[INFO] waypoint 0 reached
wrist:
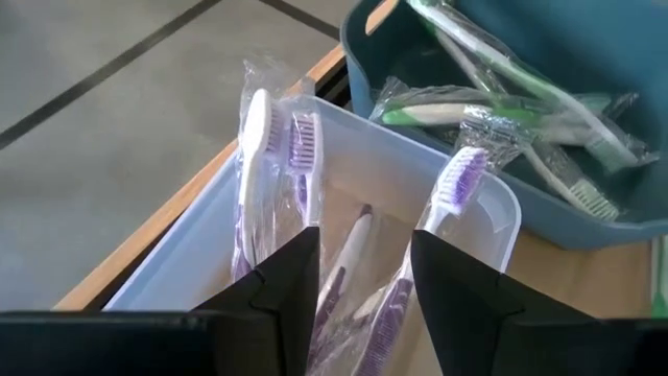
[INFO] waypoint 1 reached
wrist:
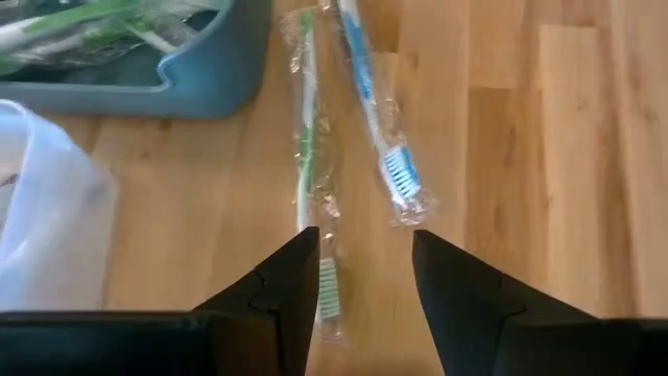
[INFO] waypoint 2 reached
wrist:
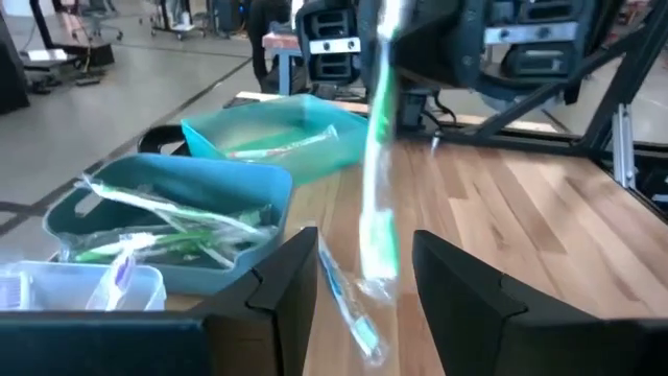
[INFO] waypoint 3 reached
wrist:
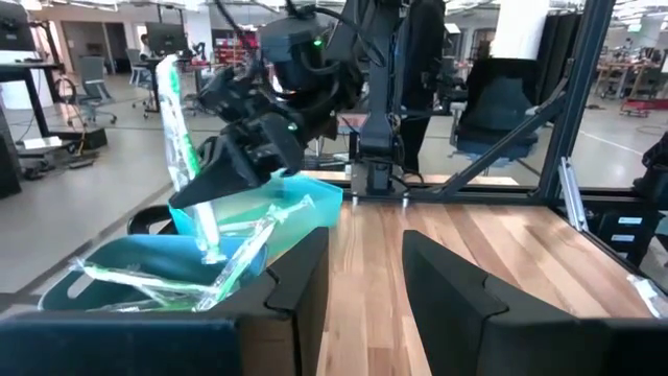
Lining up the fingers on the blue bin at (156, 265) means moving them 245 millimeters left and 187 millimeters down.
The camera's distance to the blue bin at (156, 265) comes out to 439 millimeters.
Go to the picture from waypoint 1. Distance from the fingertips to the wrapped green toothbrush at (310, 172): 91 millimeters.
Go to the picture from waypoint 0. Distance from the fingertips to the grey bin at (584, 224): 130 millimeters.
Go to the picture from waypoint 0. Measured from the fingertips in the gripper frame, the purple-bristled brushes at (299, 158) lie 27 millimeters left, 15 millimeters up and 59 millimeters forward.
